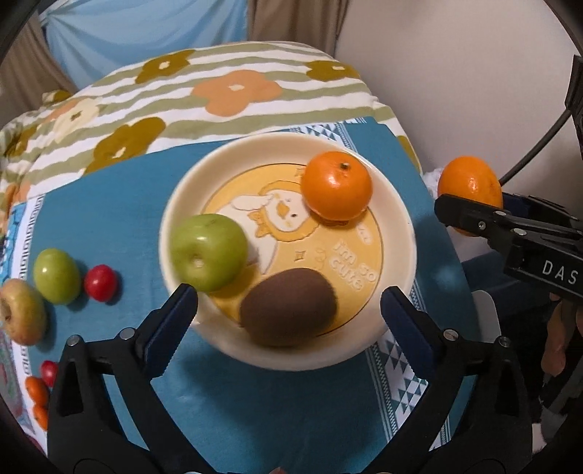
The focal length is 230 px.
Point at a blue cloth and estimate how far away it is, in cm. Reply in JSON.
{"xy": [339, 399], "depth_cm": 13.0}
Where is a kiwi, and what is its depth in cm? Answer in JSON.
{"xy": [292, 305], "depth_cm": 12.4}
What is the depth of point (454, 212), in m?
0.108
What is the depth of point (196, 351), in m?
0.138
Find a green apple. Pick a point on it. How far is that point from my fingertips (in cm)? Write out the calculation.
Where the fingertips would meet: pixel (289, 282), depth ≈ 13.1 cm
Green apple: pixel (207, 244), depth ≈ 12.4 cm
Ahead = object depth - fingertip depth = 12.4 - 13.1 = -0.7 cm
Right of the fingertips ≈ -4.8 cm
Down from the fingertips ≈ -2.3 cm
Straight-line distance = √(ahead² + right² + down²) = √((-0.7)² + (-4.8)² + (-2.3)²) = 5.4 cm
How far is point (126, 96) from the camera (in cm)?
58.7
